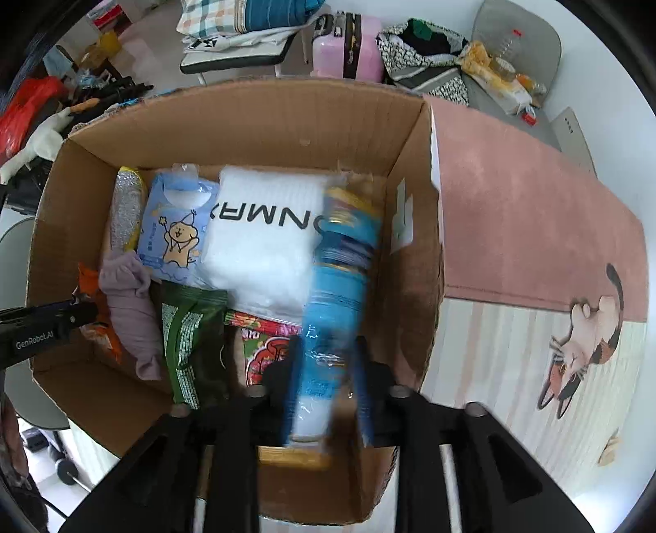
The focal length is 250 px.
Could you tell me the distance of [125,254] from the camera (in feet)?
0.513

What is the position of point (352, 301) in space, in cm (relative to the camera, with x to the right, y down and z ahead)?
(1.5, 1.3, 13.9)

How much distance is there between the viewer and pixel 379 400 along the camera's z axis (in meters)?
0.076

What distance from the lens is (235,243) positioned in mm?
152

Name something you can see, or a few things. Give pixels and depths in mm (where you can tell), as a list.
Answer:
- purple cloth (131, 304): 164 mm
- green bag (189, 340): 148 mm
- pink case (349, 45)
- red pack (263, 340): 168 mm
- white pack (263, 246): 150 mm
- blue bear-print tissue pack (176, 234): 188 mm

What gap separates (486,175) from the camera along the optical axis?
0.215 metres

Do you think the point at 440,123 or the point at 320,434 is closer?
the point at 320,434

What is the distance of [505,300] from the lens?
0.677ft

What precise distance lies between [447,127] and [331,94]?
177 mm

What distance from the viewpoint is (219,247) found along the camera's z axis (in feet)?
0.506

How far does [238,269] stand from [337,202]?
75 millimetres

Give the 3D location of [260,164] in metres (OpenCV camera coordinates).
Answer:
(-0.059, -0.103, 0.208)

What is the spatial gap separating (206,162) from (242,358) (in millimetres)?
184

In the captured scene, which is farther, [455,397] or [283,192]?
[455,397]

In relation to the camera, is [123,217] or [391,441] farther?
[123,217]

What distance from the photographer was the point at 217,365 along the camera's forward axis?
0.178 metres

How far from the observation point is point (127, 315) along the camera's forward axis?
6.33 inches

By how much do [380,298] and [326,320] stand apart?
6.7 cm
